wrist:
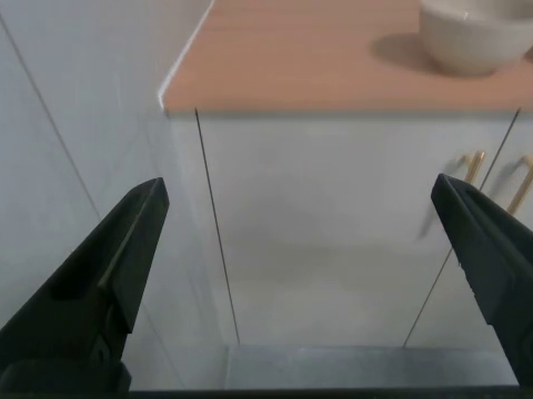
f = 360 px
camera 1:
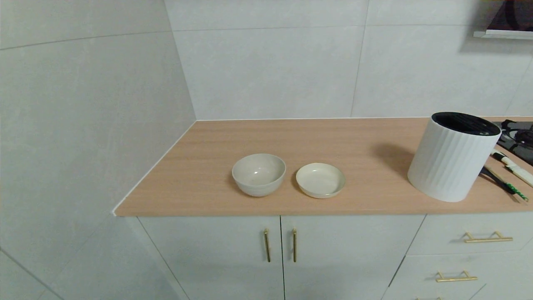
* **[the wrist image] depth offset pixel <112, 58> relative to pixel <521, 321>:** 8.8 inches
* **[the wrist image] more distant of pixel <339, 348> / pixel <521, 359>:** Pixel <339, 348>
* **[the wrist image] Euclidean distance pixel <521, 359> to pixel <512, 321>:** 0.3 inches
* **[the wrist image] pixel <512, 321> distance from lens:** 3.4 inches
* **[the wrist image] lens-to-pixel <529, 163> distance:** 15.8 inches
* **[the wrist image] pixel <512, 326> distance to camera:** 3.4 inches
